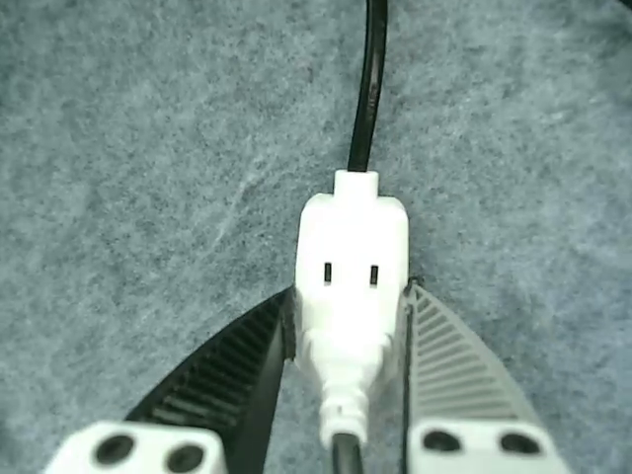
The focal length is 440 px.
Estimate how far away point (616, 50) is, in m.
0.112
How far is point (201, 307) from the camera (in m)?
0.141
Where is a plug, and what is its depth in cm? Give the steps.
Position in the image: (352, 252)
Edge pixels: (344, 431), (356, 172)
Size in the image = √((356 - 344)² + (431 - 172)²) = 259 px
True size ≈ 6.1 cm
Depth = focal length × true size / size in the image = 440 × 6.1 / 259 = 10.4 cm
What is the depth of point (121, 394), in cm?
15.3
